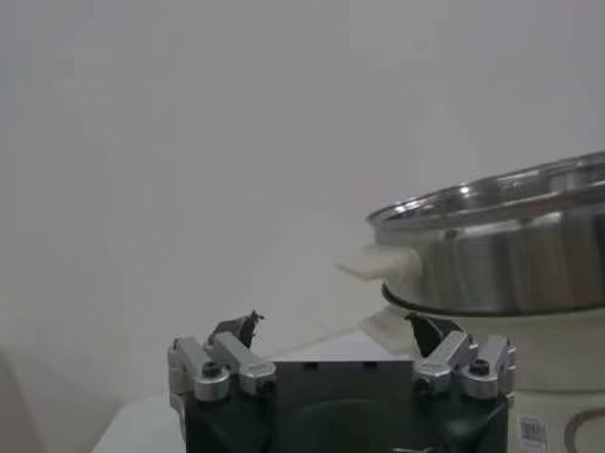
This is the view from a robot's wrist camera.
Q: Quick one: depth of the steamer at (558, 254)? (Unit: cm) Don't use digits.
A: twenty-three centimetres
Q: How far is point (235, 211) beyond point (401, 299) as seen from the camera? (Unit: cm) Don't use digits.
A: thirty-four centimetres
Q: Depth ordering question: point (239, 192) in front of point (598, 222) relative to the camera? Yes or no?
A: no
